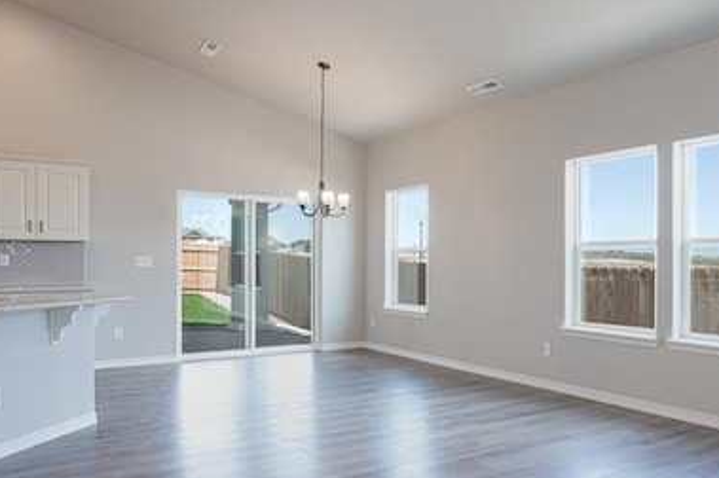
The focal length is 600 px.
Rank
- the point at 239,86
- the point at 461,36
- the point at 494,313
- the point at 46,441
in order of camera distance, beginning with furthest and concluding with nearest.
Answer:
1. the point at 239,86
2. the point at 494,313
3. the point at 461,36
4. the point at 46,441

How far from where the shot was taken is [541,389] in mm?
5712

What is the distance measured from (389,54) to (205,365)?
13.6ft

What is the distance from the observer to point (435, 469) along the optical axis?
140 inches

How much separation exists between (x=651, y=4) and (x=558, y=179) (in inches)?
77.2

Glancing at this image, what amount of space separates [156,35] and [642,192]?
17.0ft

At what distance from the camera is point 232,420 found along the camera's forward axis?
188 inches

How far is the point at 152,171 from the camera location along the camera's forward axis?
24.3 feet

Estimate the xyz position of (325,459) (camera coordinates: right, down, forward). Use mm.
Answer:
(-201, 1379, 3774)

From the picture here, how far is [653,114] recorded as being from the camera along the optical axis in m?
4.85

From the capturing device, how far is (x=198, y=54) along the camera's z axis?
6925mm

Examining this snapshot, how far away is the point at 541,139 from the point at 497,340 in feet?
7.15

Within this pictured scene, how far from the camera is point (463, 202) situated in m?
6.96

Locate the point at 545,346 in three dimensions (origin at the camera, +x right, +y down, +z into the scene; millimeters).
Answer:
(1849, 1061, 5797)

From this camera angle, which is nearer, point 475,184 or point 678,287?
point 678,287

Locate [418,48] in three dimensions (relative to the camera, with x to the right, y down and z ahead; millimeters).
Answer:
(553, -1743, 5493)

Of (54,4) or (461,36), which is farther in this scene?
(54,4)

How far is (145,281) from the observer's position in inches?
287

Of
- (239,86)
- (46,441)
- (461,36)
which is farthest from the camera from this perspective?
(239,86)

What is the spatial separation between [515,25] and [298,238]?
4.57 m

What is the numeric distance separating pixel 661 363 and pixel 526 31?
9.58ft

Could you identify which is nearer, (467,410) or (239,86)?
(467,410)

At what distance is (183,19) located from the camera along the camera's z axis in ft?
19.9
